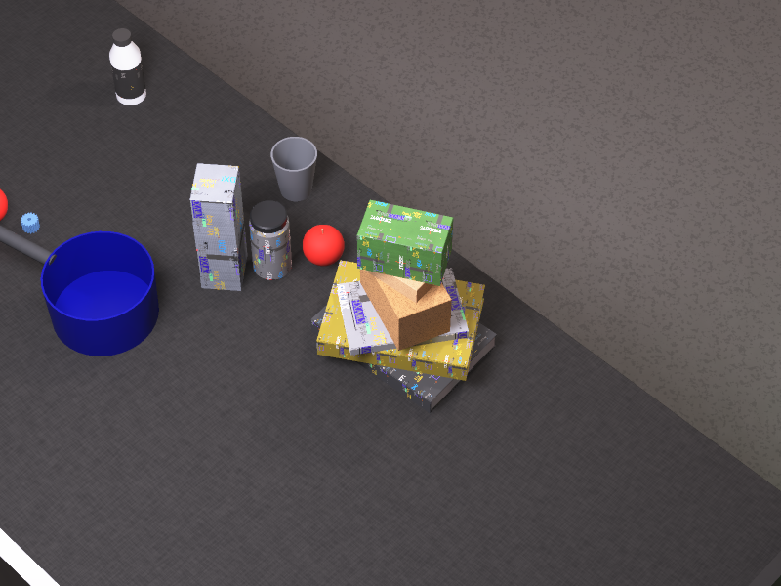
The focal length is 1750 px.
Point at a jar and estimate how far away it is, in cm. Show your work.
Pixel: (270, 239)
Endpoints: (251, 241), (289, 238)
Apparent span = sqrt((289 - 251)^2 + (241 - 238)^2) = 38 px
Physical span ≈ 5.8 cm
Distance from the camera = focal length * physical span / apparent span = 1750 * 5.8 / 38 = 267.1 cm
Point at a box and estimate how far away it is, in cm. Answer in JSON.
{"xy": [219, 227], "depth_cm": 260.2}
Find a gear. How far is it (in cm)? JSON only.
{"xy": [30, 223], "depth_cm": 278.1}
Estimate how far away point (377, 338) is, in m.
2.57
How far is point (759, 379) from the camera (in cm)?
342.3
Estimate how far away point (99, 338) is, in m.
2.61
